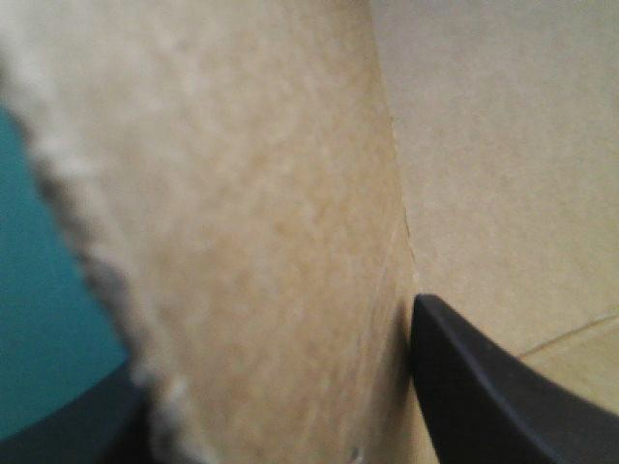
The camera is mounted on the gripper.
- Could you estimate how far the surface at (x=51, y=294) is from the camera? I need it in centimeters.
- 30.4 cm.
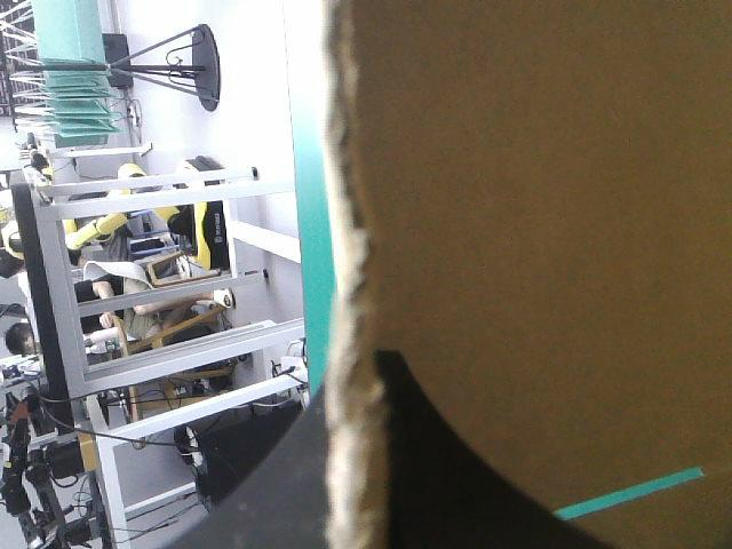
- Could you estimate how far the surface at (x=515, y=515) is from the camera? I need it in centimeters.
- 6.3 cm.
